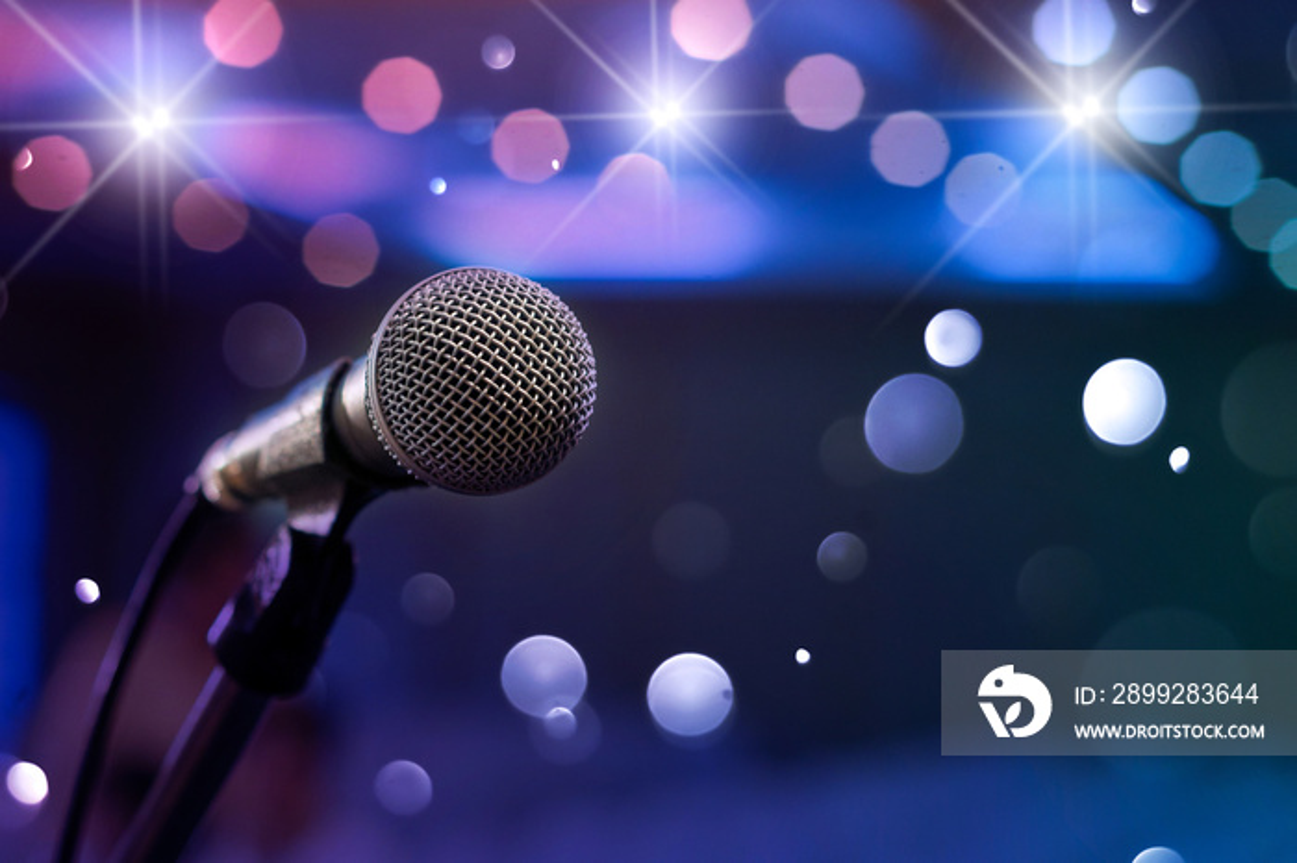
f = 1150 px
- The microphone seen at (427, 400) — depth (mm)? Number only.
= 260
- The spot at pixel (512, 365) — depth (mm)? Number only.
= 263
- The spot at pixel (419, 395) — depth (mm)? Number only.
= 261
